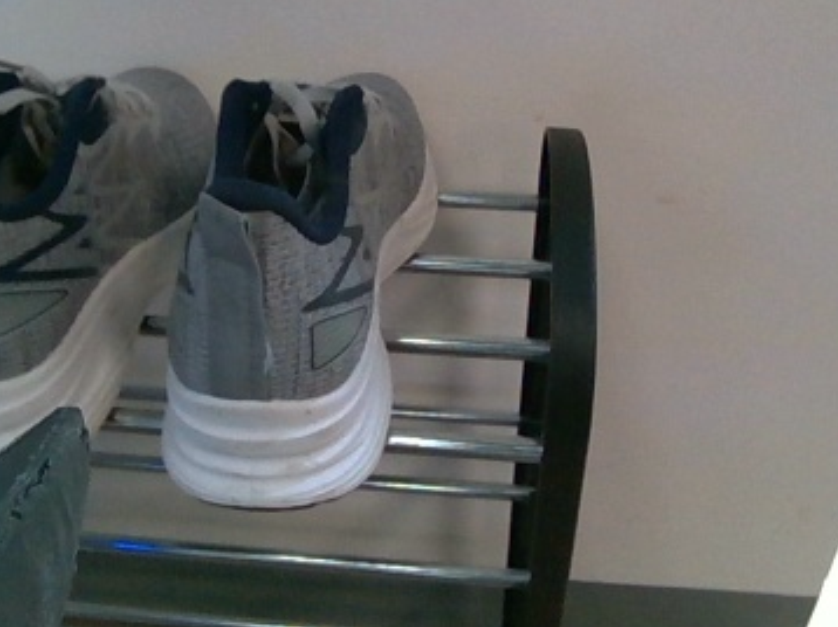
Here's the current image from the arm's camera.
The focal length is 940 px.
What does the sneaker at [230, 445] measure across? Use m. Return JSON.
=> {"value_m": 0.071}
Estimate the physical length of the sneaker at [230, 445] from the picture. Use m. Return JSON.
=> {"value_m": 0.172}
